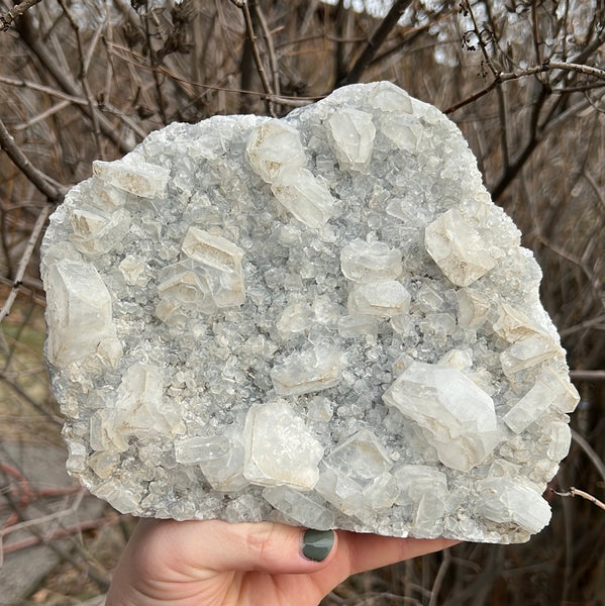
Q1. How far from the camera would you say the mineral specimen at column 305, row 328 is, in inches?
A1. About 14.6in.

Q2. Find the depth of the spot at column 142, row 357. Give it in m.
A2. About 0.371m.

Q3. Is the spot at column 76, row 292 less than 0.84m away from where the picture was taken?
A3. Yep.

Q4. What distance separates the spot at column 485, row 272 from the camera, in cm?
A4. About 36.4cm.

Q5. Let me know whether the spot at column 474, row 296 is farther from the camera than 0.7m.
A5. Nope.

